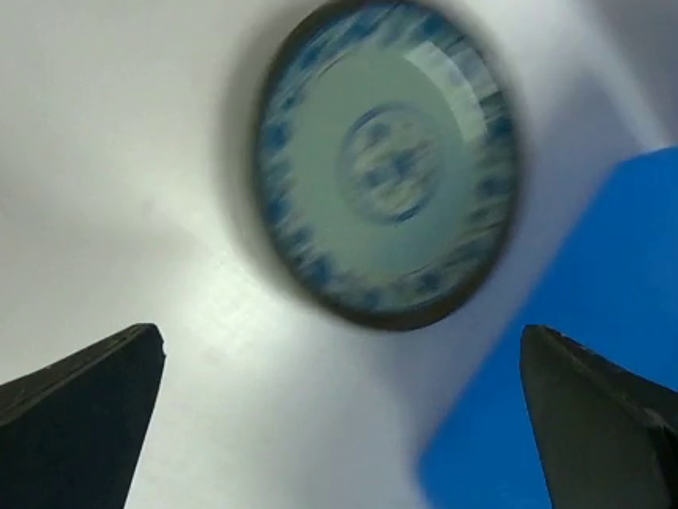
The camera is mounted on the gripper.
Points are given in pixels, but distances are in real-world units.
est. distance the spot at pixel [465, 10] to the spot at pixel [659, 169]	0.136 m
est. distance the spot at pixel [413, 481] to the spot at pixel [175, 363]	0.142 m
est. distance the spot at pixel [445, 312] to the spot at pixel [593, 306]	0.074 m
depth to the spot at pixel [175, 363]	0.245 m
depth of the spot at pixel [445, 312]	0.290 m
